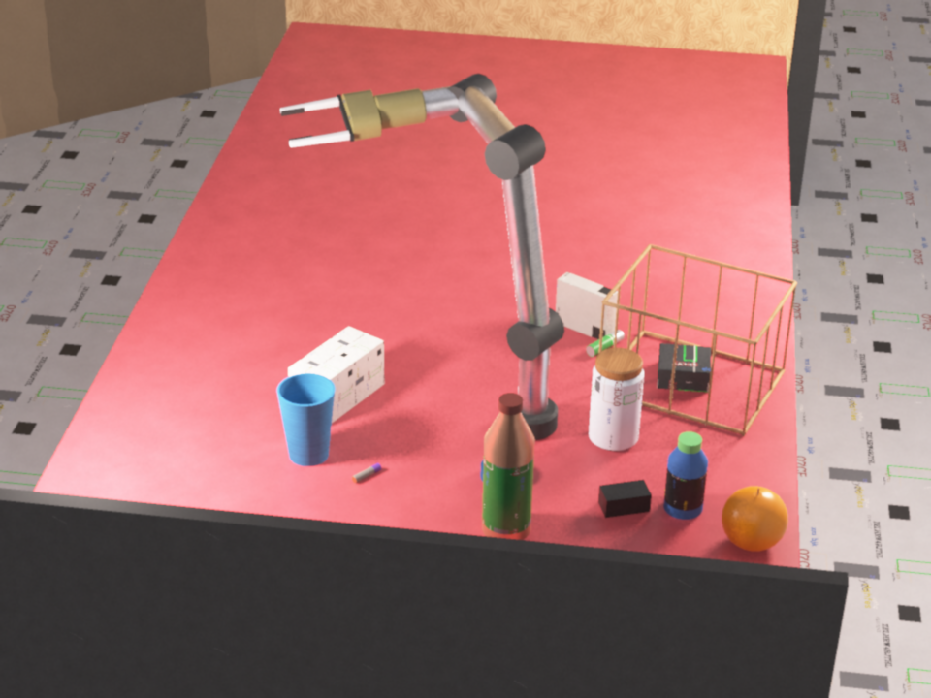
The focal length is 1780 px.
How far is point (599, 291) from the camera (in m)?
2.64
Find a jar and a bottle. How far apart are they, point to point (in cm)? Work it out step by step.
Jar: at (616, 398), depth ≈ 239.0 cm
Bottle: at (686, 478), depth ≈ 228.6 cm
Offset across the image ≈ 12.8 cm
Depth offset = 239.0 - 228.6 = 10.4 cm
Distance = sqrt(offset across the image^2 + depth offset^2) = sqrt(12.8^2 + 10.4^2) = 16.5 cm
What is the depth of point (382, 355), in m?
2.54
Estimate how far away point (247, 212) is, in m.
2.98
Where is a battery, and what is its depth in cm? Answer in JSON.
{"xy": [606, 343], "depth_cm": 264.2}
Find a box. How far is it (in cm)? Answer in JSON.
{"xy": [686, 367], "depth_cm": 255.7}
